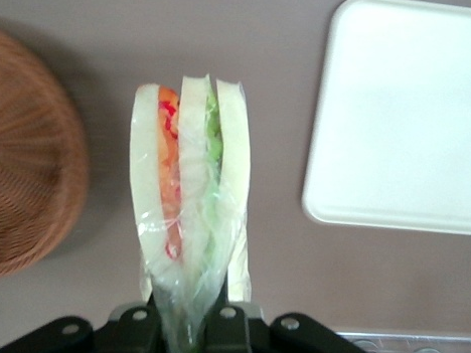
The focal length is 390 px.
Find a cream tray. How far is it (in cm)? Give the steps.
Location: (446, 119)
Edge pixels: (432, 232), (452, 6)
Span in the image = √((452 - 432)² + (232 - 6)²) = 227 px
True span ≈ 27.1 cm
Distance = focal length × true span / span in the image = 390 × 27.1 / 227 = 46.6 cm
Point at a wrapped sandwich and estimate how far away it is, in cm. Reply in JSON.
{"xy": [189, 183], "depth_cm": 13.9}
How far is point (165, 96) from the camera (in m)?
0.164
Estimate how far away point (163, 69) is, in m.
0.431
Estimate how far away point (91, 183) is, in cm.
46.2
